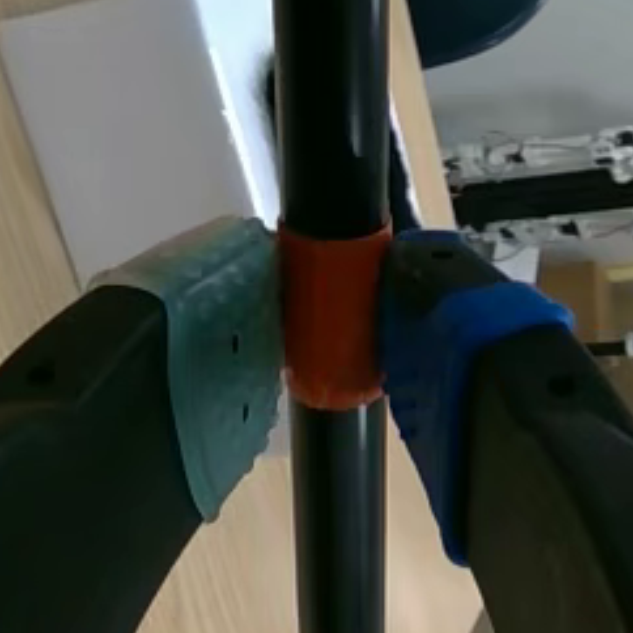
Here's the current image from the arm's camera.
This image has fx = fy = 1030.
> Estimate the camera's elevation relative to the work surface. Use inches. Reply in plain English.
The camera is at 9.7 inches.
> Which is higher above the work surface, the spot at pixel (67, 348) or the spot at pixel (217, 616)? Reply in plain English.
It's the spot at pixel (67, 348).
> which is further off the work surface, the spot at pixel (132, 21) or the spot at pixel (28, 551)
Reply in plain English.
The spot at pixel (28, 551) is higher.
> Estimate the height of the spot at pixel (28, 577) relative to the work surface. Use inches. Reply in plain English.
Its height is 7.5 inches.
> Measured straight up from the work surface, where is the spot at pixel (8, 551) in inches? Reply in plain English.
It's 7.5 inches up.
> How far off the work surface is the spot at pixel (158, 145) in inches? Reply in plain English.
It's 2.1 inches up.
